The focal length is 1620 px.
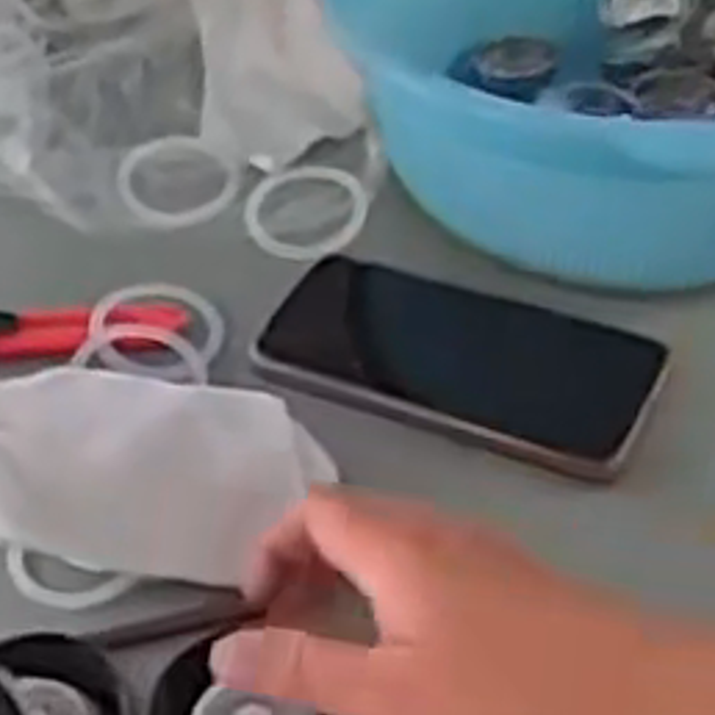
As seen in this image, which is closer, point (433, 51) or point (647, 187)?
point (647, 187)

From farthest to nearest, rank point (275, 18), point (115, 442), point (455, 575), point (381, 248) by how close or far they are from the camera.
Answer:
point (275, 18)
point (381, 248)
point (115, 442)
point (455, 575)

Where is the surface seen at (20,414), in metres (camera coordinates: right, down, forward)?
(-0.128, 0.022, 0.615)

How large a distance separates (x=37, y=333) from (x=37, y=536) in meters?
0.149

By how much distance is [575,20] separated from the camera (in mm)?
846

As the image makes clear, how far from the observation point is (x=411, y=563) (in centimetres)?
51.0

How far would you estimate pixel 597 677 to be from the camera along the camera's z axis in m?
0.492

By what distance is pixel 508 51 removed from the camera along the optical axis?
2.814 ft

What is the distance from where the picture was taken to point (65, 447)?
23.83 inches

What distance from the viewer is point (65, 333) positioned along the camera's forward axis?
0.710m

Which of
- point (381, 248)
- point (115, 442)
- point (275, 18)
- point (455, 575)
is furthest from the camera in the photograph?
point (275, 18)

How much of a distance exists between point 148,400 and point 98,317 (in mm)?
84

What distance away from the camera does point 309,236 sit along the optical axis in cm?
76.3

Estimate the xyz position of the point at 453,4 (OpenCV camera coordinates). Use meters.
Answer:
(0.050, -0.184, 0.836)

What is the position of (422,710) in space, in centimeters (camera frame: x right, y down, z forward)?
(1.9, 10.6, 49.7)

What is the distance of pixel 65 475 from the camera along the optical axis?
1.957 ft

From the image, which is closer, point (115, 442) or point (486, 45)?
point (115, 442)

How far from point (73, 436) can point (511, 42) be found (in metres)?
0.366

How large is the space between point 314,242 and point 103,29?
231 millimetres

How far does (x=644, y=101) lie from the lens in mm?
810

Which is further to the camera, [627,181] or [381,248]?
[381,248]

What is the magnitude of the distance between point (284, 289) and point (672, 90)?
0.228 meters

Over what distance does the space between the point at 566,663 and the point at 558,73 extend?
40.5cm
